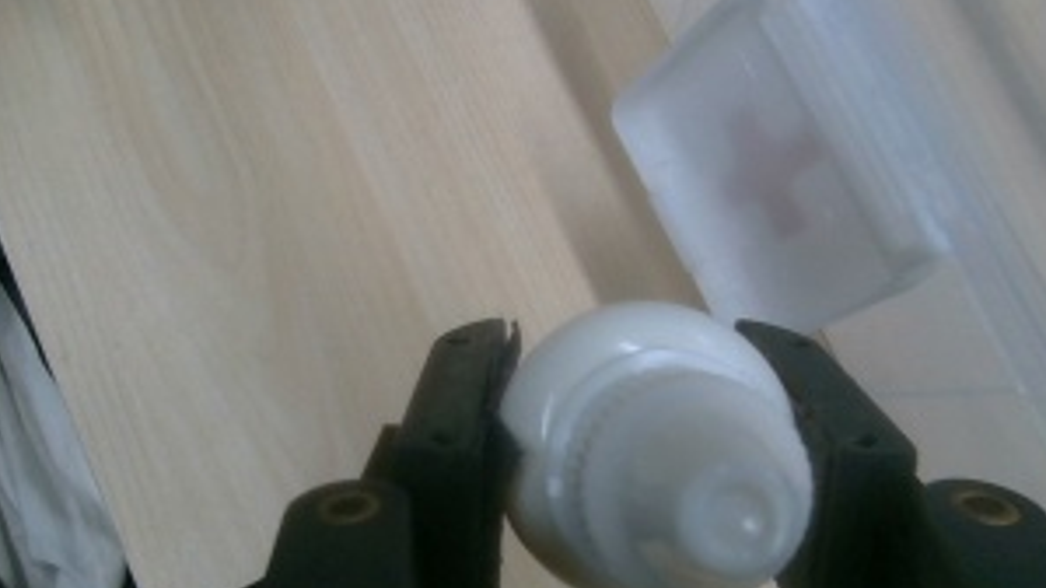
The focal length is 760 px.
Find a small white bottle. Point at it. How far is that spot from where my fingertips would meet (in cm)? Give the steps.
Where the fingertips would meet: at (607, 387), depth ~ 11.2 cm
Small white bottle: at (648, 449), depth ~ 7.2 cm
Ahead = object depth - fingertip depth = 7.2 - 11.2 = -4.0 cm
Right of the fingertips ~ 0.1 cm
Down from the fingertips ~ 0.3 cm
Total distance = sqrt(ahead**2 + right**2 + down**2) = sqrt((-4.0)**2 + 0.1**2 + 0.3**2) = 4.0 cm
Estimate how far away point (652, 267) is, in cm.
22.9
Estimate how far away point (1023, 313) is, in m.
0.228
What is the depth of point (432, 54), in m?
0.235
